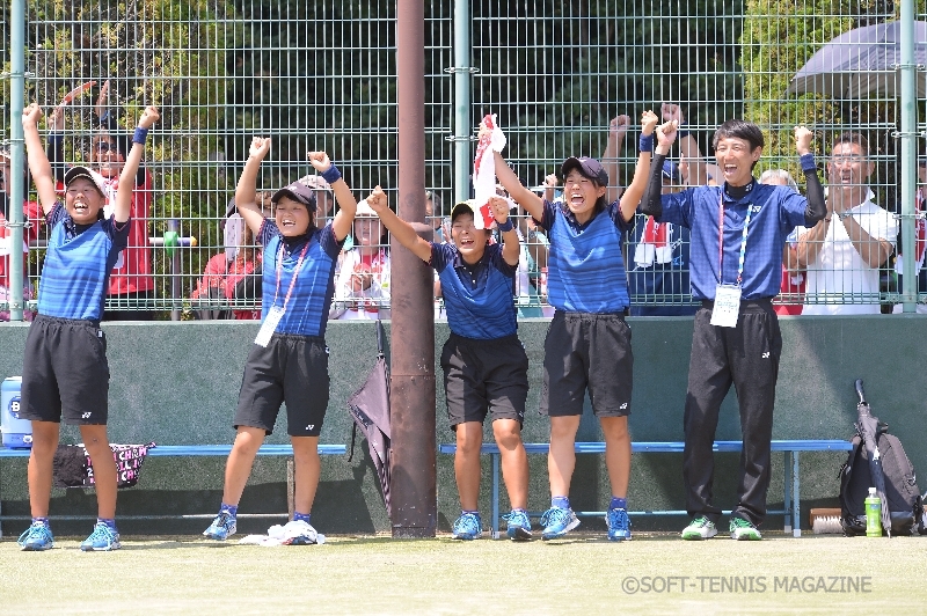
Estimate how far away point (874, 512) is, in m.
15.664
